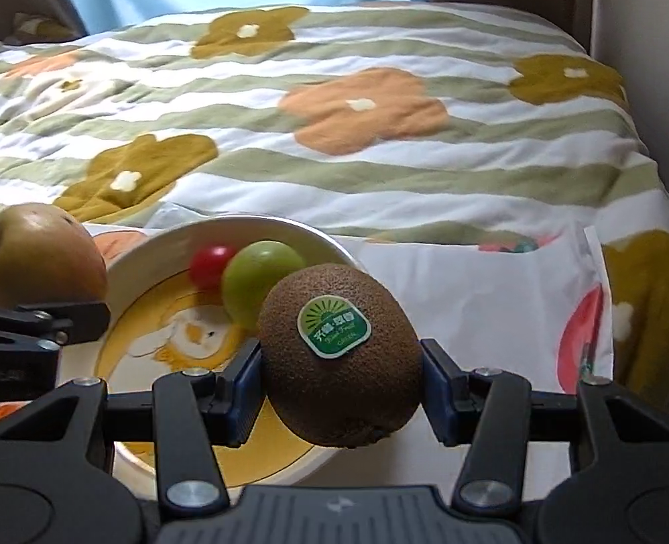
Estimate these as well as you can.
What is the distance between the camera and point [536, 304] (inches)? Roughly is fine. The camera is 12 in from point [536, 304].
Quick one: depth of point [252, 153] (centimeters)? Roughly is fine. 74 cm.
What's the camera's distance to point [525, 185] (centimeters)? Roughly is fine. Estimated at 64 cm.
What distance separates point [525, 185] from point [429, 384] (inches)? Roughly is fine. My estimate is 23 in.
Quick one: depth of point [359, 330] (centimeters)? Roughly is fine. Somewhere near 12 cm.
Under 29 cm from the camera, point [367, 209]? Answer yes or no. No
